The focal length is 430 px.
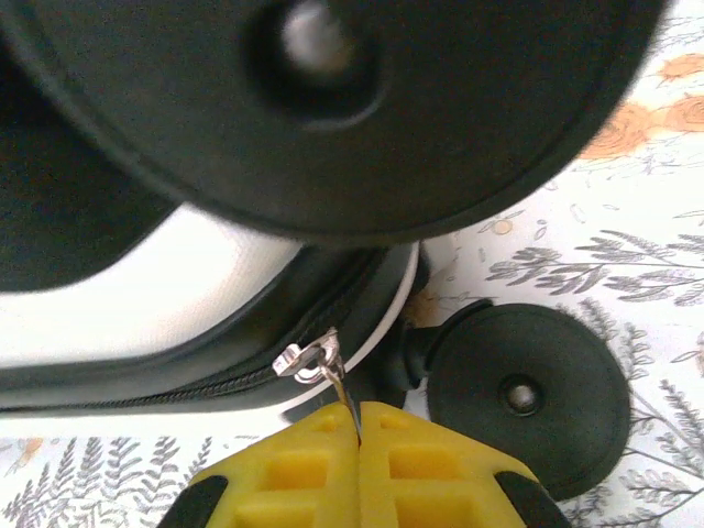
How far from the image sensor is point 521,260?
20.0 centimetres

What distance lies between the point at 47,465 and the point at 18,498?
0.069 ft

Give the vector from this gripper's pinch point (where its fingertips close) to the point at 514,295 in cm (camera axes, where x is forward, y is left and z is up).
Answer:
(9.8, -7.0, 2.1)

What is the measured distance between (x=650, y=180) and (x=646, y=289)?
0.06 meters

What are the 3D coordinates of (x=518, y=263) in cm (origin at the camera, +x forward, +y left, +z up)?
(20.0, -7.6, 0.0)

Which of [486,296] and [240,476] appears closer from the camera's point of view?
[240,476]

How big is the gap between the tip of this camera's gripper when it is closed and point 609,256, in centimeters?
14.6

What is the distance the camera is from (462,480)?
0.06 meters

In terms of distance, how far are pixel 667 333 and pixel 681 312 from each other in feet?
0.03

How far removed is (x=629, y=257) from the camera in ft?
0.59

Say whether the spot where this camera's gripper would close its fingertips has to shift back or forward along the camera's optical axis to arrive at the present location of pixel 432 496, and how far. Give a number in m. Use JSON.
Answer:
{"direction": "back", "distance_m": 0.034}

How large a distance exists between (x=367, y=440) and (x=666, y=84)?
0.833 feet

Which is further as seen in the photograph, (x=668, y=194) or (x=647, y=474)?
(x=668, y=194)

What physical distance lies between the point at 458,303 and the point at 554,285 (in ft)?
0.14

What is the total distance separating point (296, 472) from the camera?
72 mm

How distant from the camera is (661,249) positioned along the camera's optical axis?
0.18 metres

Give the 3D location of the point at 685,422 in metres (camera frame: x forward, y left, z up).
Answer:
(0.140, -0.109, -0.053)

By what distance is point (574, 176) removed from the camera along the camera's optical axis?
8.45 inches

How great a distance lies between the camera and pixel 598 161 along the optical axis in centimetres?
21.4

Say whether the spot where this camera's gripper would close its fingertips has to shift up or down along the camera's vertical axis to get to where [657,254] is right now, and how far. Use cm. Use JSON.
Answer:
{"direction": "up", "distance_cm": 3.9}

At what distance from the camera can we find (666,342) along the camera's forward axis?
0.511 feet

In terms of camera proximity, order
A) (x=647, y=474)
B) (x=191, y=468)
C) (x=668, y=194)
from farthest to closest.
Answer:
(x=191, y=468), (x=668, y=194), (x=647, y=474)

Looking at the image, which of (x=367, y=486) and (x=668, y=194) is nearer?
(x=367, y=486)

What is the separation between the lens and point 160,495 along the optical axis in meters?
0.21

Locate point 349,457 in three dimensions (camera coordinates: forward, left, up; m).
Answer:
(0.069, 0.001, -0.031)

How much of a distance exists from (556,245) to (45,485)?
30.5 centimetres

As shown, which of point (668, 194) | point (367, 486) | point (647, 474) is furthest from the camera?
point (668, 194)
